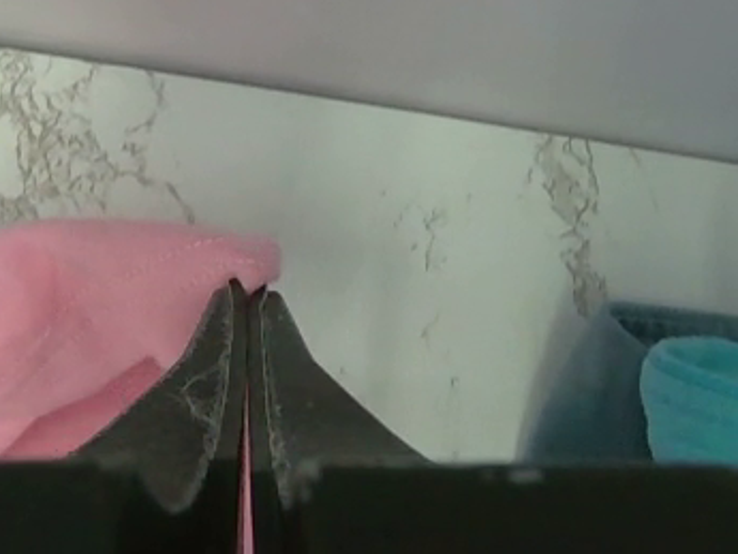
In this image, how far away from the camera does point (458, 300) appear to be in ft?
0.814

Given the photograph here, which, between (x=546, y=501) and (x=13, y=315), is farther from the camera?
(x=13, y=315)

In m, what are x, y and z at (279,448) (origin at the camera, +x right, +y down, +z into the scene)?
(-0.009, 0.016, 0.082)

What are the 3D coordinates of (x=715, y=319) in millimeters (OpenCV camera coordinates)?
(96, 11, 250)

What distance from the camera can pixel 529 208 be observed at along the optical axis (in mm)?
257

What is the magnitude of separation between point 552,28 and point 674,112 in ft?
0.183

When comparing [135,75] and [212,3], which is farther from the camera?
[135,75]

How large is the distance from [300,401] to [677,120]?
18.9cm

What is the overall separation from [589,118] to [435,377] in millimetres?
88

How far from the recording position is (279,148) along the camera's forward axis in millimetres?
247

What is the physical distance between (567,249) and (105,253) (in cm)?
13.4

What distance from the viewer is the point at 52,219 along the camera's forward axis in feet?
0.737

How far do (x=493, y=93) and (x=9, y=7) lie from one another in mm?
140

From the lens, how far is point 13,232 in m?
0.217

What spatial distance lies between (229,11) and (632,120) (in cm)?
12.1

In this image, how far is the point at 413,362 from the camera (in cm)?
24.3

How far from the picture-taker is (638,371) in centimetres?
21.8

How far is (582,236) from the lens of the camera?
0.846ft

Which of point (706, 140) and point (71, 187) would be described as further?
point (706, 140)

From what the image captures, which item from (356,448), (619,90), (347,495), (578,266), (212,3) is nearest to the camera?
(347,495)

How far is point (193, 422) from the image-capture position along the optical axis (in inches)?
3.48

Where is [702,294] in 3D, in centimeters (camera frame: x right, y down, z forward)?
(9.7, 0.4, 26.1)

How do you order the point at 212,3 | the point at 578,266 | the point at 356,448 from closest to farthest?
1. the point at 356,448
2. the point at 212,3
3. the point at 578,266
